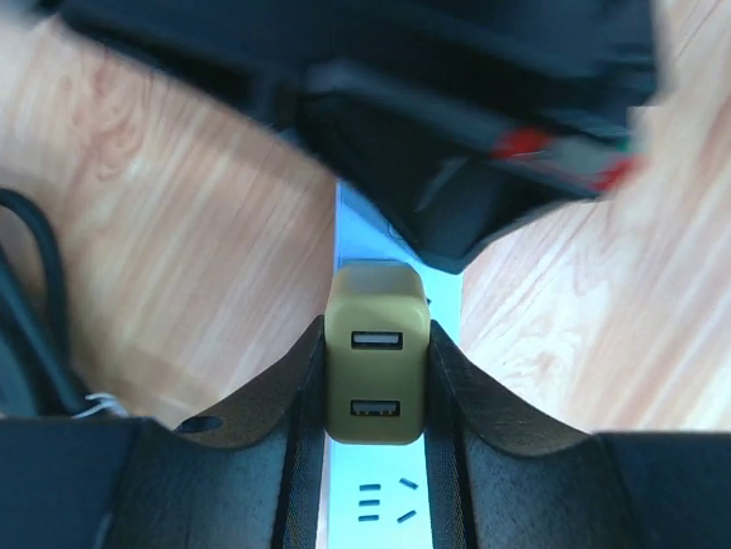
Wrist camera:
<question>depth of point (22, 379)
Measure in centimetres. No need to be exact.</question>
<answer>16 centimetres.</answer>
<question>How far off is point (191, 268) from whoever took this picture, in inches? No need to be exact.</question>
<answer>8 inches.</answer>
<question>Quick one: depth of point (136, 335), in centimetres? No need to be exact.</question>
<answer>20 centimetres.</answer>
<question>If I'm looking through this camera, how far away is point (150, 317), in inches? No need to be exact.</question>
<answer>8 inches.</answer>
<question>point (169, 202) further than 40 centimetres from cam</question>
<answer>No.</answer>
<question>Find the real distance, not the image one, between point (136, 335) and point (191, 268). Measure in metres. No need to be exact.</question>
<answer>0.04 metres.</answer>
